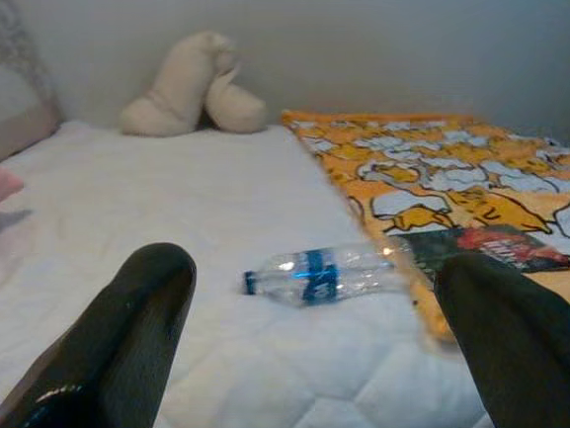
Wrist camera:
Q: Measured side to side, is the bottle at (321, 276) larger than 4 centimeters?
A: yes
